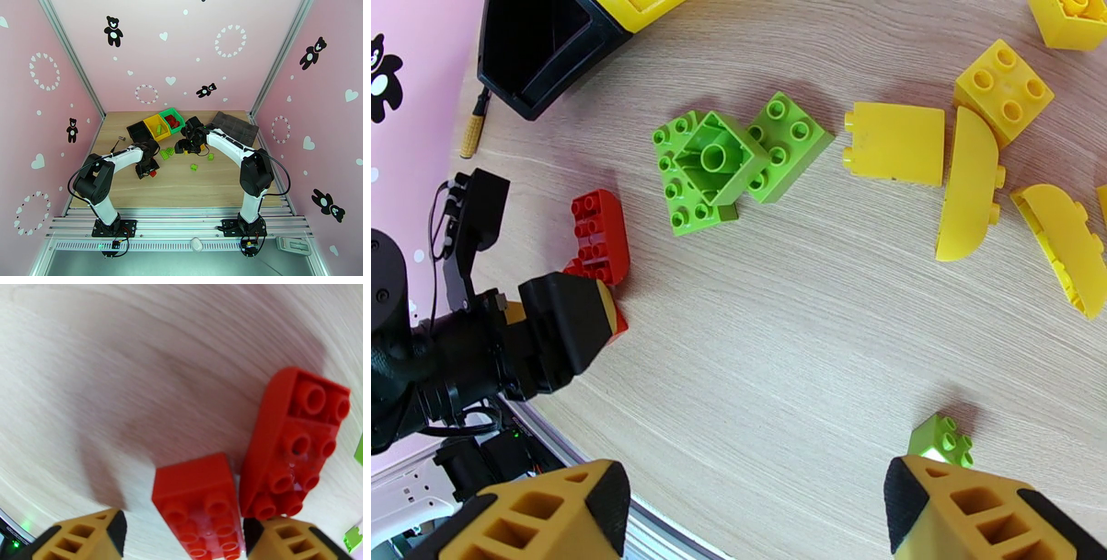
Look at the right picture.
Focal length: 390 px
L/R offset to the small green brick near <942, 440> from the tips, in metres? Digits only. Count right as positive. +0.089
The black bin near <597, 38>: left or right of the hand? left
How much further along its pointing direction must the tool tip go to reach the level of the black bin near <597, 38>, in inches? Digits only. 7.0
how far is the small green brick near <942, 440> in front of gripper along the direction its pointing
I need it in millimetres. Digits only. 50
